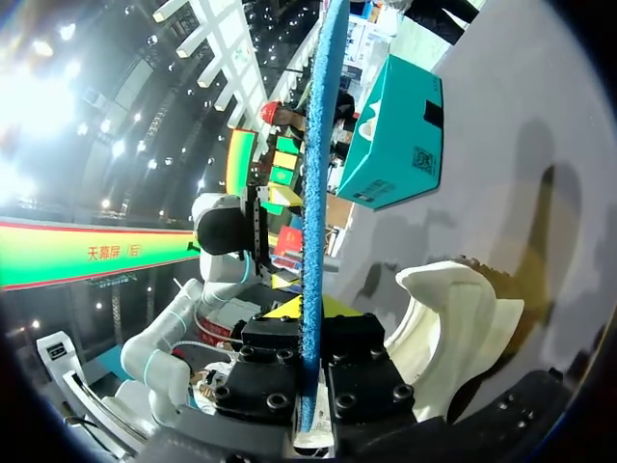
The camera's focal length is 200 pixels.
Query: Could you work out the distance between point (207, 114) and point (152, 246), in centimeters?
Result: 448.4
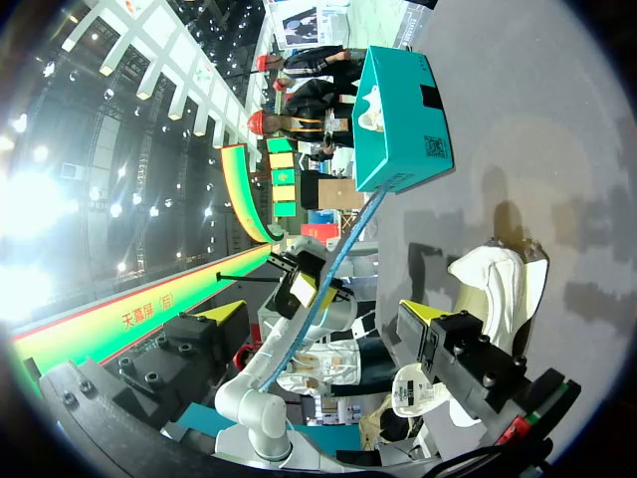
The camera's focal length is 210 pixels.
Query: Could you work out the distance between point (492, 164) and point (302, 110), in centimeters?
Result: 142.7
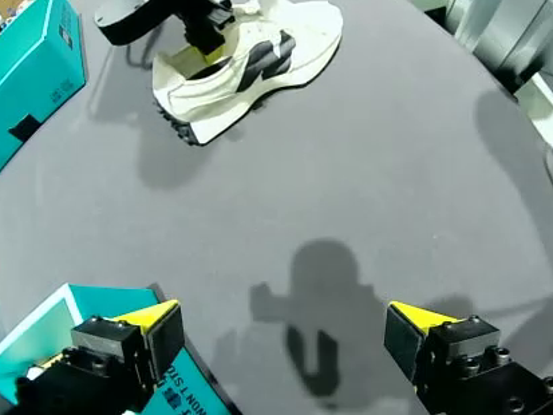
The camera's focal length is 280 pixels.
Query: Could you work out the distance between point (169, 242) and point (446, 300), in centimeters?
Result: 32.8
